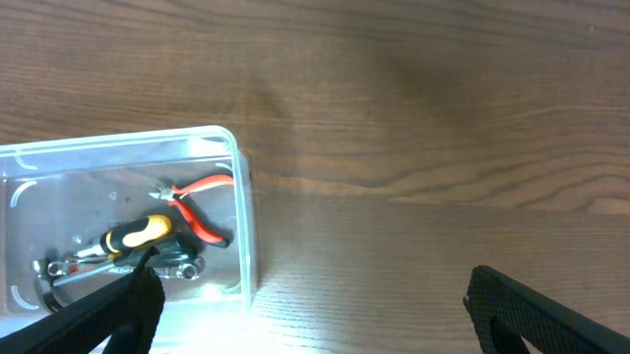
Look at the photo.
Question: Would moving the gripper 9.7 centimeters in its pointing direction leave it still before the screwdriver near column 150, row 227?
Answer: Yes.

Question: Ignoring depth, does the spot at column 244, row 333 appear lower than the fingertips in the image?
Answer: Yes.

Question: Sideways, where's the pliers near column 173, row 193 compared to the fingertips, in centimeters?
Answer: 16.1 left

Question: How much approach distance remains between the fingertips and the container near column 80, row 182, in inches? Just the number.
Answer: 10.3

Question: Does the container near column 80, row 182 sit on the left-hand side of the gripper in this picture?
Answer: Yes.

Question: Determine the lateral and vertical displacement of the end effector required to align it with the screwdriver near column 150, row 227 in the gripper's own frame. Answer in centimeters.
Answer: 16.8 left, 11.3 down

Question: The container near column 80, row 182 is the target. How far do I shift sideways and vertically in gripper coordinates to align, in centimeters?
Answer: 27.5 left, 9.1 down

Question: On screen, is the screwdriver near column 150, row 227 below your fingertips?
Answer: No.

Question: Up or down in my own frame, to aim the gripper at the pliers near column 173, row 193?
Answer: down

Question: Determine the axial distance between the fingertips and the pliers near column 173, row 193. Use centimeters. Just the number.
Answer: 25.2

